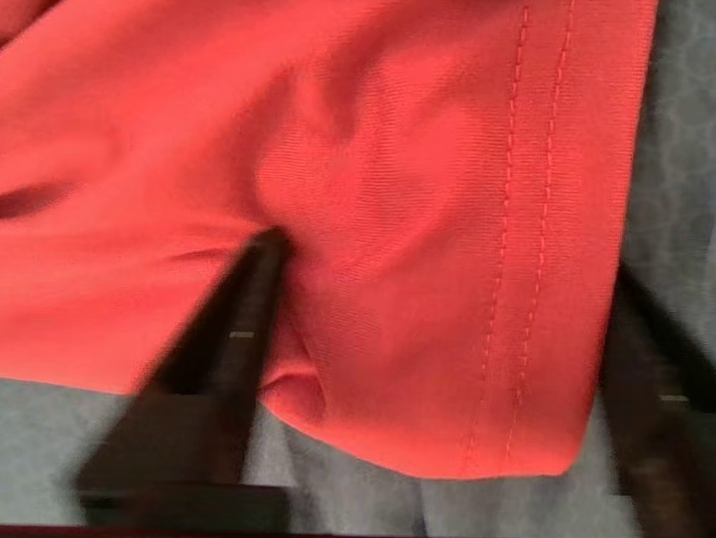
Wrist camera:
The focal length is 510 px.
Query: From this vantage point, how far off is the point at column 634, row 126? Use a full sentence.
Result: Looking through the camera, the point at column 634, row 126 is about 9.4 cm away.
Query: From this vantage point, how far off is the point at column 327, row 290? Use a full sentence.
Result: Looking through the camera, the point at column 327, row 290 is about 10.7 cm away.
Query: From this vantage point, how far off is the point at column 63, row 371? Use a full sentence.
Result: Looking through the camera, the point at column 63, row 371 is about 13.4 cm away.
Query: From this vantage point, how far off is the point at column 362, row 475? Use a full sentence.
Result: Looking through the camera, the point at column 362, row 475 is about 13.6 cm away.
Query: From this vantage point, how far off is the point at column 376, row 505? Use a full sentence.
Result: Looking through the camera, the point at column 376, row 505 is about 13.6 cm away.
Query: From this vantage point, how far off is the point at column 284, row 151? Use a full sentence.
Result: Looking through the camera, the point at column 284, row 151 is about 10.5 cm away.
